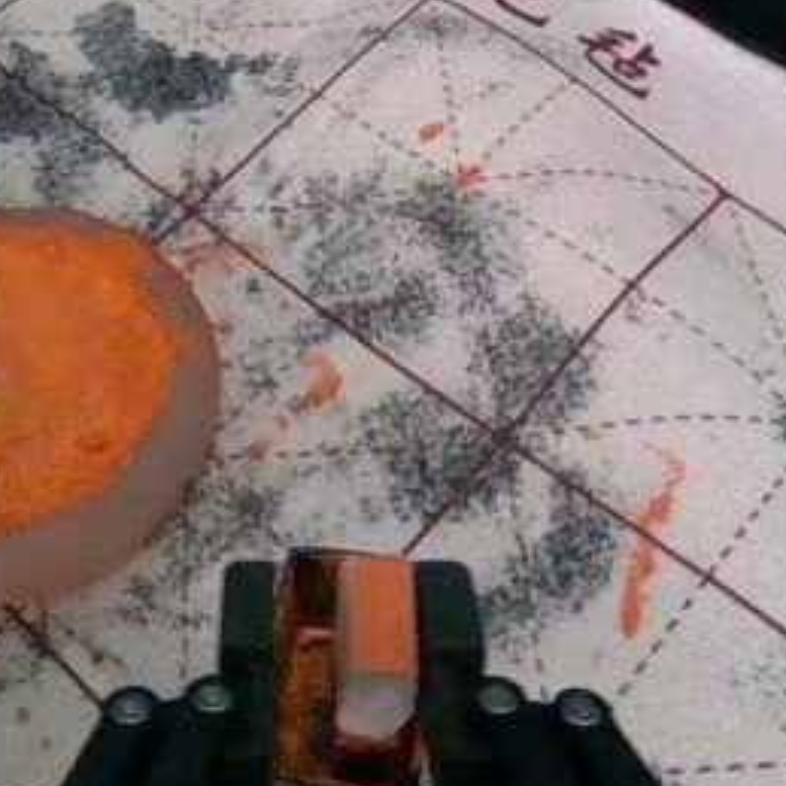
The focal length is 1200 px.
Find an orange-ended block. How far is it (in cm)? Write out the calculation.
Location: (374, 644)
Edge pixels: (376, 556), (376, 741)
Size in the image = 741 - 556 = 185 px
Physical size ≈ 2.3 cm
Distance from the camera = focal length * physical size / size in the image = 1200 * 2.3 / 185 = 14.9 cm
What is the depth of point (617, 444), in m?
0.26
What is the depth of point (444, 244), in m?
0.30
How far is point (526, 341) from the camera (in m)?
0.28
